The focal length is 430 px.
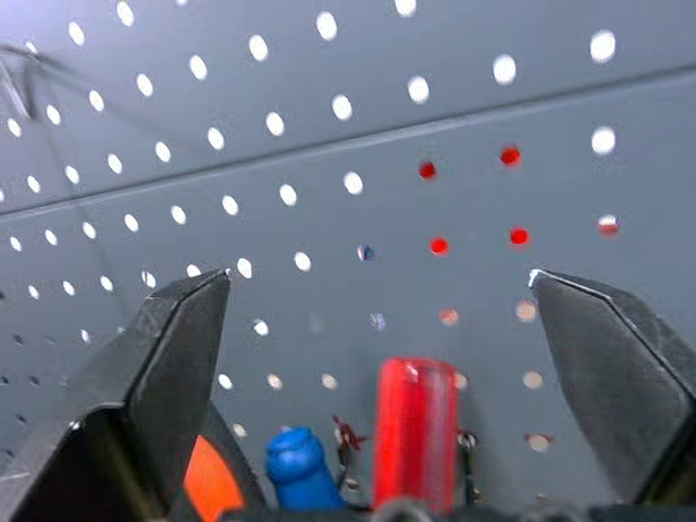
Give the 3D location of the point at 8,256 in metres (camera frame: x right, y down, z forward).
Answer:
(-0.177, -0.003, 0.220)

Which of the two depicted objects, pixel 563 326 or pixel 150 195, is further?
pixel 150 195

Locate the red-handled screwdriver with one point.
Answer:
[417,430]

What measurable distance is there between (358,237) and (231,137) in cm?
6.3

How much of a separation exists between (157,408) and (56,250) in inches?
7.35

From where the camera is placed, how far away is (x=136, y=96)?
174 mm

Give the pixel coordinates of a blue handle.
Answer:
(296, 467)

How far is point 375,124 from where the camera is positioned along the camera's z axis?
0.147 meters

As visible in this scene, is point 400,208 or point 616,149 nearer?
point 616,149

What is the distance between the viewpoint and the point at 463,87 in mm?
135

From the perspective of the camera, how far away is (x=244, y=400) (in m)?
0.194

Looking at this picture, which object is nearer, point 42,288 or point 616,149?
point 616,149

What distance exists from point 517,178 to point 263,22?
10.3 centimetres

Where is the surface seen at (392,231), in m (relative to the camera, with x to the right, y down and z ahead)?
(0.016, -0.011, 0.155)

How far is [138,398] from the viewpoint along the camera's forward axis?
6.0cm

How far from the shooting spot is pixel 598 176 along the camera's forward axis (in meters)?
0.129

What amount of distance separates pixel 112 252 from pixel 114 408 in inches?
6.45

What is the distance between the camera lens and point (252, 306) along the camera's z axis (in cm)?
18.2

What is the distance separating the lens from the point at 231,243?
178mm
